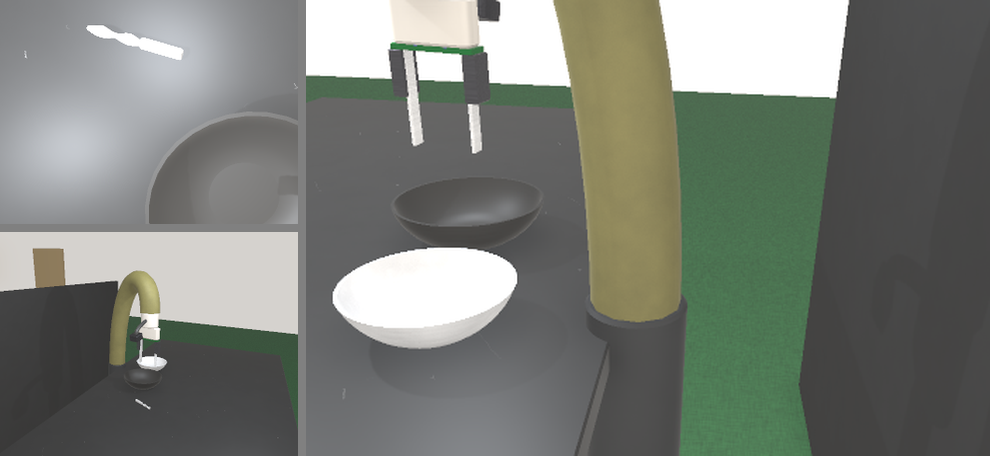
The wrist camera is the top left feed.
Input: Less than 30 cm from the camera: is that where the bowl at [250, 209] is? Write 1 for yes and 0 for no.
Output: 1
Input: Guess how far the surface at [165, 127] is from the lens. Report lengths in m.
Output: The depth is 0.230 m.
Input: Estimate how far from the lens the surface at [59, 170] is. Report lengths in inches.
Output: I'd say 10.2 in.
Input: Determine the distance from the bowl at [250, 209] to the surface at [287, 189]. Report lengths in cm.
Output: I'd say 3.8 cm.
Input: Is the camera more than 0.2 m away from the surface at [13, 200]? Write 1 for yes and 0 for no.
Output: 1
